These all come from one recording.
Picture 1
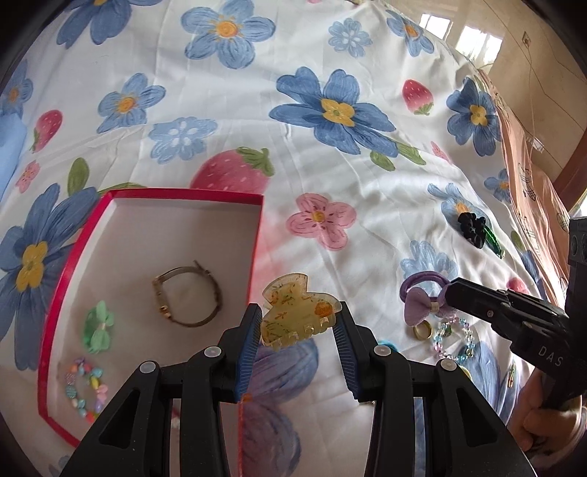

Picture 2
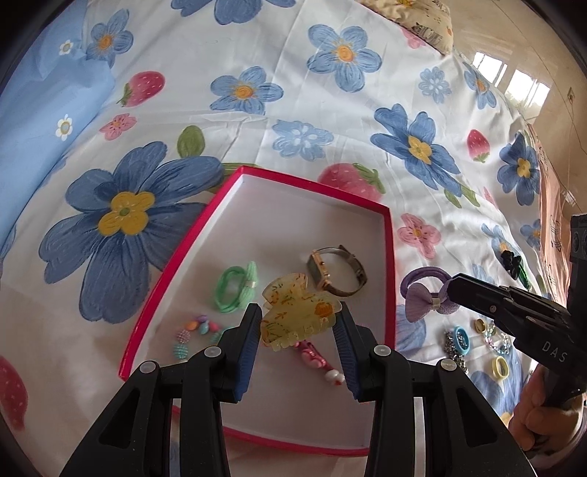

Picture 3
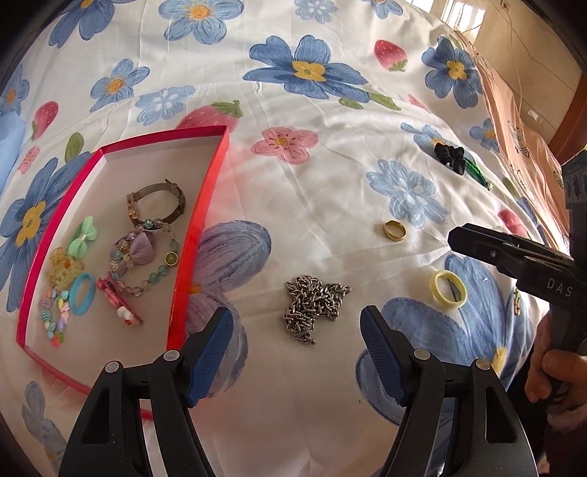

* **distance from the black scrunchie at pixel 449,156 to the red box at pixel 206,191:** 0.35 metres
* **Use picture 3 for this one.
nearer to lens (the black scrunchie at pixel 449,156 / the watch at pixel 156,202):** the watch
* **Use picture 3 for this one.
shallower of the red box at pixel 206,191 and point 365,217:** the red box at pixel 206,191
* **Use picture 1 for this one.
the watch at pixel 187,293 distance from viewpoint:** 0.19 metres
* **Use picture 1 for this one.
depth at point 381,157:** 0.37 metres
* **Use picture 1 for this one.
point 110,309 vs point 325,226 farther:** point 325,226
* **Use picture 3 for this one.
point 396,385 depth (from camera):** 0.06 metres
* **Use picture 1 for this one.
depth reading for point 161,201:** 0.23 metres
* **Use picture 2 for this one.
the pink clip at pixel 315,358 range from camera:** 0.17 metres
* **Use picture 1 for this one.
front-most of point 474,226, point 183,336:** point 183,336
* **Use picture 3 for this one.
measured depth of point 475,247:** 0.12 metres
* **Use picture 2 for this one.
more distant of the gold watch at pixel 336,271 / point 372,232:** point 372,232
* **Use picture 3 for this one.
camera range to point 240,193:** 0.21 metres
